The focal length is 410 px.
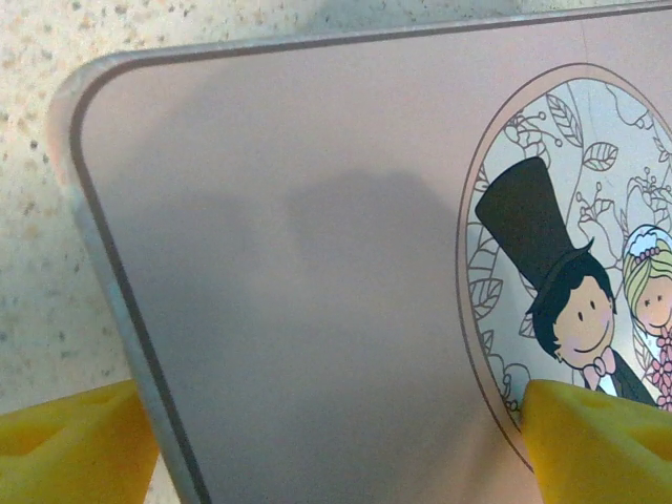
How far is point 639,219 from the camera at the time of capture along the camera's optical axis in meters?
0.120

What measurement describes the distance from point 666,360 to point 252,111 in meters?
0.135

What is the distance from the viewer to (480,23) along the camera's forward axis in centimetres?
9.8

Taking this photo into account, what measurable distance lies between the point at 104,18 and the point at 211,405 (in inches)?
5.77

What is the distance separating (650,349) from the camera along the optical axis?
0.117 meters

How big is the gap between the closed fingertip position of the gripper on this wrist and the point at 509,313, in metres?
0.043

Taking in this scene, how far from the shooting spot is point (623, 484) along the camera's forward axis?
6.1 centimetres

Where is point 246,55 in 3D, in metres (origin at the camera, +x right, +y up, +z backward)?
(-0.016, 0.035, -0.072)

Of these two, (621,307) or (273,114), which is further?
(621,307)

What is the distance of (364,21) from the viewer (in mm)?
192

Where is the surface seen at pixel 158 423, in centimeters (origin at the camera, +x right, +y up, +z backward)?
(-2.7, -2.6, -6.2)

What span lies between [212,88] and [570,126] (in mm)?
93

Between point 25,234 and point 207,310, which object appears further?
point 25,234

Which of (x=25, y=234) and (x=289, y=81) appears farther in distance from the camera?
(x=25, y=234)

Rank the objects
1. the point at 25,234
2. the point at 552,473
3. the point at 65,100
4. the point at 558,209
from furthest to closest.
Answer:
the point at 25,234 → the point at 558,209 → the point at 552,473 → the point at 65,100

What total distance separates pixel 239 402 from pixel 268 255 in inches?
0.96

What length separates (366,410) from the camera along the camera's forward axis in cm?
7.6

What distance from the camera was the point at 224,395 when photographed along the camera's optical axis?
65 millimetres

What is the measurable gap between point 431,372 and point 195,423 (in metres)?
0.046

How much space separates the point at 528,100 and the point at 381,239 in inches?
2.29

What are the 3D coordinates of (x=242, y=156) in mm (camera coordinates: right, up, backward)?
(-16, 16, -70)

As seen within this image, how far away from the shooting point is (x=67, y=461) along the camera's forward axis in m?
0.063

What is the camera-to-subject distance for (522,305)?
0.095 metres

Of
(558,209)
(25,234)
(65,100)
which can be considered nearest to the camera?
(65,100)

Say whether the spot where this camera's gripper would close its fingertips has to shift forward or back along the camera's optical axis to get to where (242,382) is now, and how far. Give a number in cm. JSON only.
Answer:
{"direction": "back", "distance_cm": 2.7}

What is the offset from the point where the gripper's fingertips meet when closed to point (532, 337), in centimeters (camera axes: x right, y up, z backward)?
(4.5, 1.4, -0.3)

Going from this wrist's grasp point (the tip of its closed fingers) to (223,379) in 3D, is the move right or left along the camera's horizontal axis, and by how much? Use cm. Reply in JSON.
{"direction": "left", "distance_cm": 1.9}
